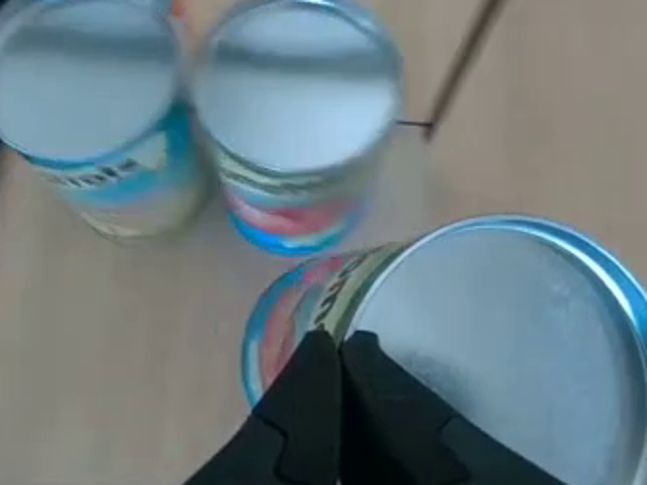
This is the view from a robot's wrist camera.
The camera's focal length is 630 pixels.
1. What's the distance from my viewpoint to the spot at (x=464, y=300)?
The spot at (x=464, y=300) is at a depth of 11.8 centimeters.
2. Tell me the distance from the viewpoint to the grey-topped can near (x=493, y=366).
The grey-topped can near (x=493, y=366) sits 11.8 centimeters from the camera.
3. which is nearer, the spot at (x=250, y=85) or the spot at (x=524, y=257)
Between the spot at (x=250, y=85) and the spot at (x=524, y=257), the lens is nearest to the spot at (x=524, y=257).
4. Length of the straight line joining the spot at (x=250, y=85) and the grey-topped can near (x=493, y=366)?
The estimated distance from the grey-topped can near (x=493, y=366) to the spot at (x=250, y=85) is 12.6 centimeters.
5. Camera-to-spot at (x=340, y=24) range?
The camera is separated from the spot at (x=340, y=24) by 20.9 centimeters.
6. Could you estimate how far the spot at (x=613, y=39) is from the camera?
From where the picture was taken, the spot at (x=613, y=39) is about 37.5 centimeters away.
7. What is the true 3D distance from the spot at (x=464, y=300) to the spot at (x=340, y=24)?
In the real scene, the spot at (x=464, y=300) and the spot at (x=340, y=24) are separated by 12.5 centimeters, point to point.
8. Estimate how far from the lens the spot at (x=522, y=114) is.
From where the picture was taken, the spot at (x=522, y=114) is about 36.0 centimeters away.
